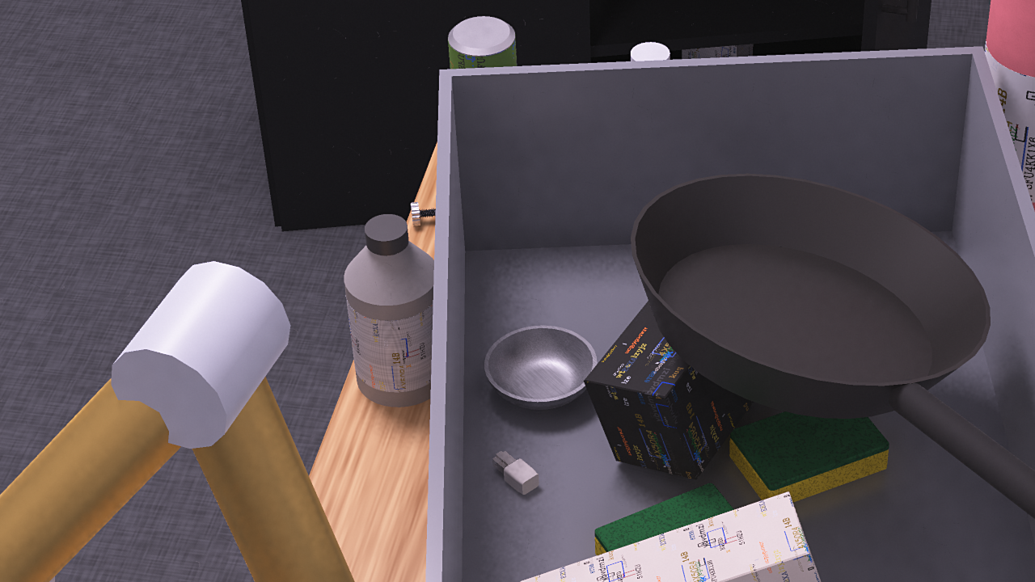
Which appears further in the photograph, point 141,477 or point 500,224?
point 500,224

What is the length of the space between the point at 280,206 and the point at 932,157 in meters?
1.248

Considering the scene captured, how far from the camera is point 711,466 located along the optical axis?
148.9 cm

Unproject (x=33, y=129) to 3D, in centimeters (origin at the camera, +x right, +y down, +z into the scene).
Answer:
(-66.4, -22.1, 293.3)

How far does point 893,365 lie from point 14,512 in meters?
0.583

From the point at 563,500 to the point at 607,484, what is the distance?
3.4 centimetres

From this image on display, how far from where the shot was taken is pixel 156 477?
241.3 centimetres

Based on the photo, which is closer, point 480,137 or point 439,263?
point 439,263

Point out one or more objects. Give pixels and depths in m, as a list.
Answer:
- bottle [391, 314]: 1.494 m
- sponge [806, 453]: 1.458 m

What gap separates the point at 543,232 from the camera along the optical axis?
1.668 m

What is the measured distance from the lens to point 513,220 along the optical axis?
166.0cm

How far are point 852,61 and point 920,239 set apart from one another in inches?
6.69

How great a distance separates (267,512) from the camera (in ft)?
3.725

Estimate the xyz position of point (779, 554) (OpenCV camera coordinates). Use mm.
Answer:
(146, 147, 1196)

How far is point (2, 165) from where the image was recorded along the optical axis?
287.4cm

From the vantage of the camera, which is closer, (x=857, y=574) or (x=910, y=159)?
(x=857, y=574)

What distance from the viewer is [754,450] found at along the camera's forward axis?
1463mm

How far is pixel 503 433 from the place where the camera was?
1522 millimetres
